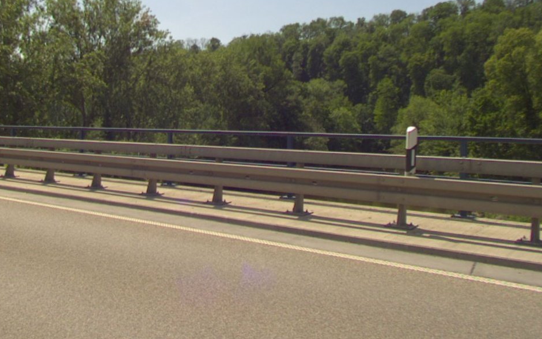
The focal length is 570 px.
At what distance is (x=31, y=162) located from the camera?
10256mm

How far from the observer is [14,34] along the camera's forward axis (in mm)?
41407

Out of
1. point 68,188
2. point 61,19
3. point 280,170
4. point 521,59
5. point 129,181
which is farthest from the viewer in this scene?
point 521,59

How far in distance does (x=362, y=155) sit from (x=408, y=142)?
0.64m

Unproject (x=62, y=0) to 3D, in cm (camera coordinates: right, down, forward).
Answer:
(-2122, -1666, 5502)

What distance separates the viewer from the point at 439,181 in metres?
6.69

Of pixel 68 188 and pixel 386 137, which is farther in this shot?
pixel 68 188

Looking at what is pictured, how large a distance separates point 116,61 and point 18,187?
56.2 meters

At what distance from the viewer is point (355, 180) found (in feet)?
23.5

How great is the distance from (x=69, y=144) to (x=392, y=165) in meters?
5.82

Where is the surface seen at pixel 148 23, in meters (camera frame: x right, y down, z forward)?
(-15.16, -17.50, 69.23)

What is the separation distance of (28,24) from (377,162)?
41162 mm

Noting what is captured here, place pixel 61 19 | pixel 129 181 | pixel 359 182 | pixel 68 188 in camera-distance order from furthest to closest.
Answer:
pixel 61 19 > pixel 129 181 > pixel 68 188 > pixel 359 182

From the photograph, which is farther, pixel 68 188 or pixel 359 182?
pixel 68 188

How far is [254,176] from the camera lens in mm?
7955

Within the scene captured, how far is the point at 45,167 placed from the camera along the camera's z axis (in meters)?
10.1

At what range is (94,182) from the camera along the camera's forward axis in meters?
10.8

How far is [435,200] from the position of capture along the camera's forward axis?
22.2 ft

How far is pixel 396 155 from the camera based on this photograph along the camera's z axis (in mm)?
7151

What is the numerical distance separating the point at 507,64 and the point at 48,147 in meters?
84.9

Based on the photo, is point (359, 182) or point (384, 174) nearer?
point (359, 182)

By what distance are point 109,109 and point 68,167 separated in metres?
59.7

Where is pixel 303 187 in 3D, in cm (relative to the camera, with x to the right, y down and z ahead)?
(37, 21, 751)
